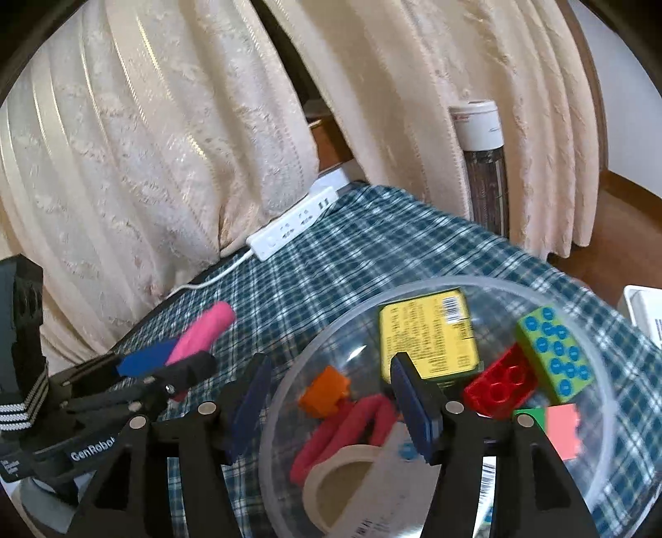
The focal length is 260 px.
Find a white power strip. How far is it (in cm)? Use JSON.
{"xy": [293, 227], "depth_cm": 43.4}
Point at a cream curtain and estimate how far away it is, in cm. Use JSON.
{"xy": [165, 144], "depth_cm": 31.8}
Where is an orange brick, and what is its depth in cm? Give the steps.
Location: (327, 388)
Endpoints: (311, 382), (339, 405)
Apparent span = sqrt((339 - 311)^2 + (405 - 382)^2) = 36 px
True span: about 2.5 cm
Distance from the camera = focal length * true span / apparent span = 260 * 2.5 / 36 = 18.1 cm
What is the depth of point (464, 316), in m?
0.15
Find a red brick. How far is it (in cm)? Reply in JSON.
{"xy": [500, 385], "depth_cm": 11.9}
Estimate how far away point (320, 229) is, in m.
0.43
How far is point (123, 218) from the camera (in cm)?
38.2
